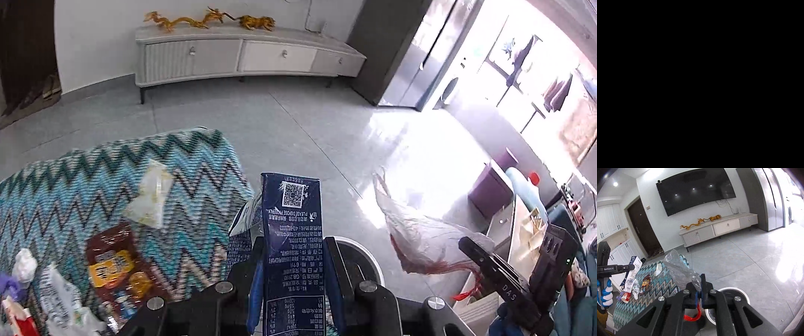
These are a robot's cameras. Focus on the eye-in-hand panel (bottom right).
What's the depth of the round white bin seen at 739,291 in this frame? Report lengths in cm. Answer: Approximately 38.4 cm.
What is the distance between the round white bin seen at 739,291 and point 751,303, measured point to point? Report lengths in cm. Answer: Approximately 29.2 cm.
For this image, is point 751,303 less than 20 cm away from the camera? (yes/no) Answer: No.
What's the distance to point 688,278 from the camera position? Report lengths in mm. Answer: Approximately 111 mm.
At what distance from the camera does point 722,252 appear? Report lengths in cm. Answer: Approximately 120.2 cm.
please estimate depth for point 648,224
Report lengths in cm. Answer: Approximately 197.2 cm.
